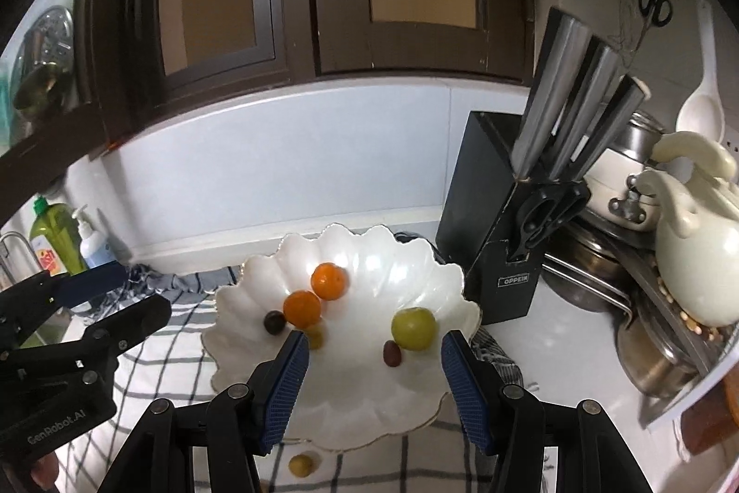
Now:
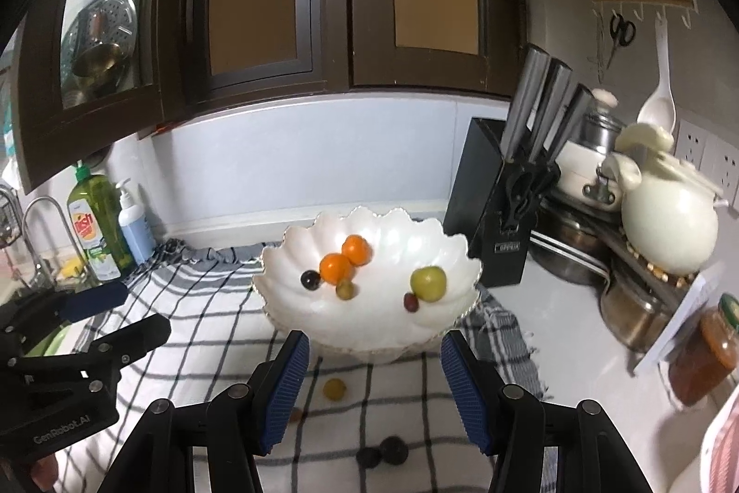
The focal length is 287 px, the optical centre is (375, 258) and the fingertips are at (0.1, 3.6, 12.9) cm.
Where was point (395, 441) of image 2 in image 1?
out of view
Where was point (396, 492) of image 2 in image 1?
out of view
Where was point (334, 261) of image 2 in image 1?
[301, 301]
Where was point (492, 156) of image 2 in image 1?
[499, 168]
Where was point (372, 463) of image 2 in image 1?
out of view
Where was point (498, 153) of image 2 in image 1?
[507, 167]
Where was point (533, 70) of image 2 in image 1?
[567, 53]
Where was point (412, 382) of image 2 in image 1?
[389, 460]
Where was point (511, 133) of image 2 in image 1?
[528, 142]
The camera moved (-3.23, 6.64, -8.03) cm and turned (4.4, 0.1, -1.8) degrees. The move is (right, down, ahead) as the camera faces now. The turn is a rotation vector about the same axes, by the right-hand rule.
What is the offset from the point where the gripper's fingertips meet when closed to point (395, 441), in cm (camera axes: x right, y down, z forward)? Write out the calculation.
Match in image 1: out of view, so can't triangulate
Estimated depth: about 20.8 cm
Right of the camera: about 1.7 cm
Down from the camera: about 15.5 cm
Offset = (right, down, depth) - fingertips = (1.7, 15.5, 20.8) - (0.1, 3.6, 12.9) = (1.6, 11.9, 7.9) cm
Between the fingers? no
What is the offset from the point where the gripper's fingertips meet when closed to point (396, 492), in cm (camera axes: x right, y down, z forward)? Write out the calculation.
Match in image 1: out of view, so can't triangulate
Estimated depth: about 18.4 cm
Right of the camera: about 1.8 cm
Down from the camera: about 20.0 cm
Offset = (right, down, depth) - fingertips = (1.8, 20.0, 18.4) - (0.1, 3.6, 12.9) = (1.7, 16.4, 5.5) cm
Between the fingers? no
